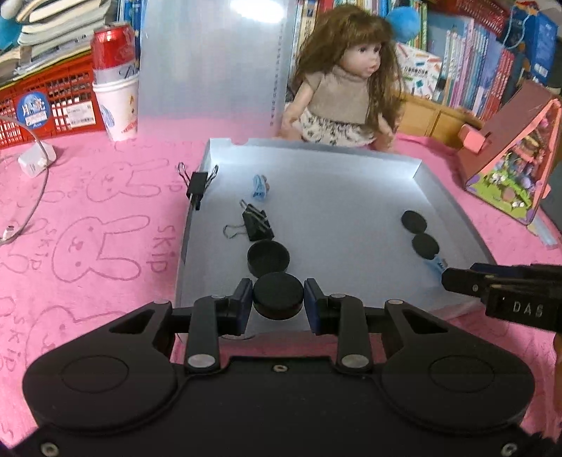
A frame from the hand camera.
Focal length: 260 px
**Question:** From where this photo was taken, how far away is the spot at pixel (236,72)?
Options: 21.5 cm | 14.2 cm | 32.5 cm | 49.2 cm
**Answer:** 32.5 cm

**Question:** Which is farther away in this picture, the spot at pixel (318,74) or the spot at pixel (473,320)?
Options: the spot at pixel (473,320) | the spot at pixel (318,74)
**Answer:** the spot at pixel (318,74)

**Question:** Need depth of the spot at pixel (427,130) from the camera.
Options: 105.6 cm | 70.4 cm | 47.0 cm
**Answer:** 47.0 cm

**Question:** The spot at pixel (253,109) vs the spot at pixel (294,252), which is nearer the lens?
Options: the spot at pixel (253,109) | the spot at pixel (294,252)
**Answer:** the spot at pixel (294,252)

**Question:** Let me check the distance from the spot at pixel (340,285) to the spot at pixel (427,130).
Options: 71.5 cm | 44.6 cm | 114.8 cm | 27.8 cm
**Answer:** 44.6 cm

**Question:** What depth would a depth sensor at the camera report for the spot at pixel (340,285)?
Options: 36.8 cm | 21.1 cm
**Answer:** 21.1 cm

